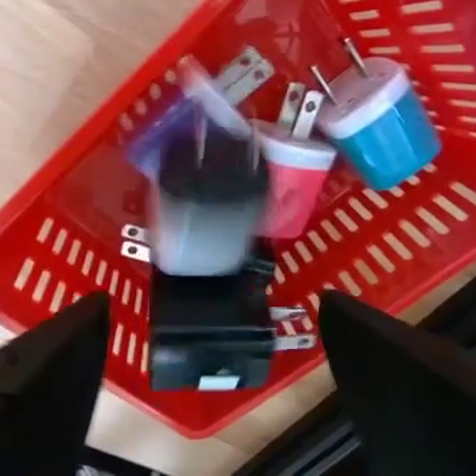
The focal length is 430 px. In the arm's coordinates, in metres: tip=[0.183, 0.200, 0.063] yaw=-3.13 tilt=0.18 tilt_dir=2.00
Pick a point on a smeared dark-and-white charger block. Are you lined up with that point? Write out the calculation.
Smeared dark-and-white charger block: pixel (206, 213)
Spot straight below the gripper: (212, 274)
Gap right in the image ≈ -0.002 m
Gap up in the image ≈ 0.019 m
Image right, in the arm's axes = (cos(yaw), sin(yaw)) = (cos(-3.13), sin(-3.13)) = (-1.000, -0.012)
Image up, in the arm's axes = (-sin(yaw), cos(yaw)) = (0.012, -1.000)
Move = gap right × image right + gap up × image up = -0.002 × (-1.000, -0.012) + 0.019 × (0.012, -1.000) = (0.002, -0.019) m
Goal = tip + move = (0.183, 0.200) + (0.002, -0.019) = (0.185, 0.181) m
Length of the move = √(0.002² + (-0.019)²) = 0.019 m
Lined up (within 0.02 m)? 0.019 < 0.02, so yes
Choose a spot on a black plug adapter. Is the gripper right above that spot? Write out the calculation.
Black plug adapter: pixel (210, 347)
Spot straight below the gripper: (212, 274)
Gap right in the image ≈ -0.001 m
Gap up in the image ≈ -0.016 m
Image right, in the arm's axes = (cos(yaw), sin(yaw)) = (cos(-3.13), sin(-3.13)) = (-1.000, -0.012)
Image up, in the arm's axes = (-sin(yaw), cos(yaw)) = (0.012, -1.000)
Move = gap right × image right + gap up × image up = -0.001 × (-1.000, -0.012) + (-0.016) × (0.012, -1.000) = (0.001, 0.016) m
Goal = tip + move = (0.183, 0.200) + (0.001, 0.016) = (0.184, 0.216) m
Length of the move = √(0.001² + 0.016²) = 0.016 m
Lined up (within 0.02 m)? 0.016 < 0.02, so yes
